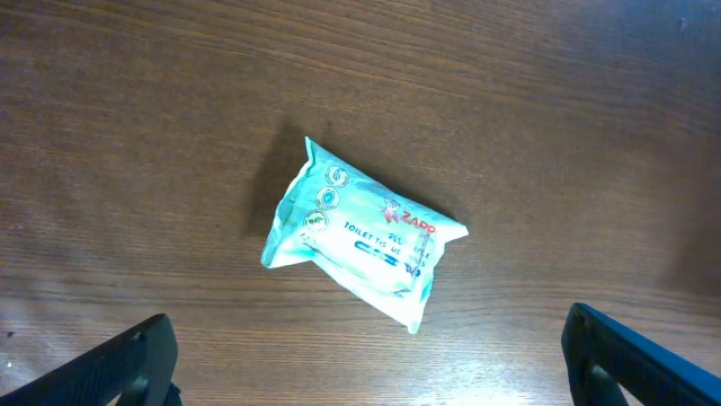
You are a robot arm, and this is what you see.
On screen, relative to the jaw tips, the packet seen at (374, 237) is higher.
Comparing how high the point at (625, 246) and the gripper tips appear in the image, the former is higher.
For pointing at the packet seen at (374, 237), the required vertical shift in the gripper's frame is down.
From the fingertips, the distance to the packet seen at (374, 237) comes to 128 millimeters.
